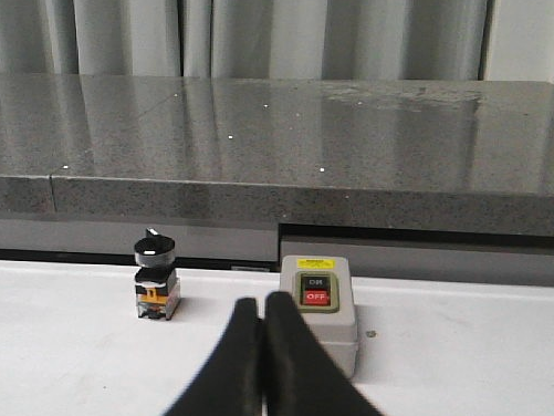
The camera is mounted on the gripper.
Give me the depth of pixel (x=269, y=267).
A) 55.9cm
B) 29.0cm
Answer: A)
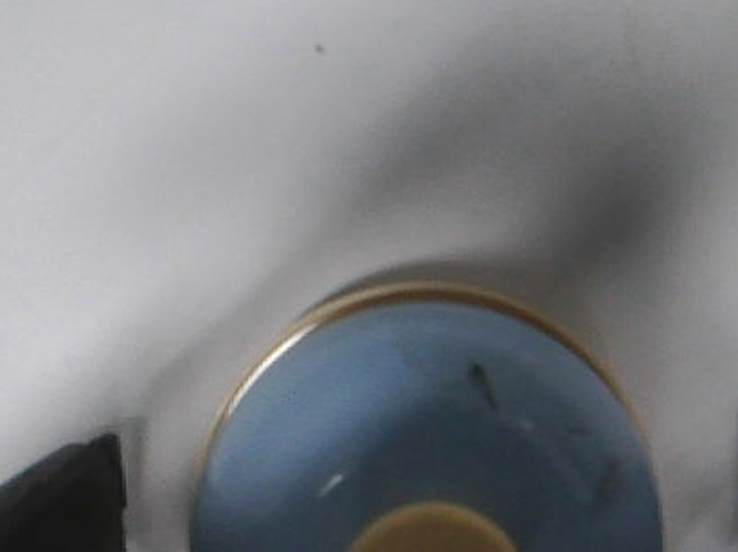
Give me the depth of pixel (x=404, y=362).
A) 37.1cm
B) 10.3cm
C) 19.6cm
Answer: B)
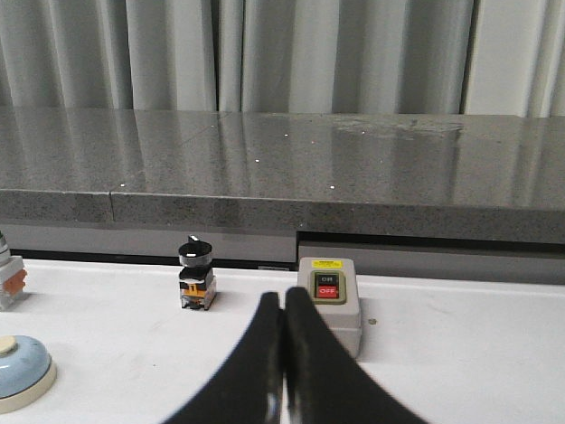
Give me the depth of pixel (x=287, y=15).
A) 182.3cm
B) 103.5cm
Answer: B)
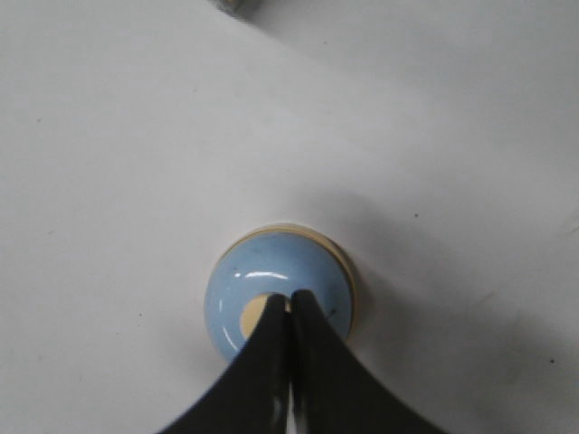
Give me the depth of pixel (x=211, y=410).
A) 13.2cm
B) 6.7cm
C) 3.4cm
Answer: B)
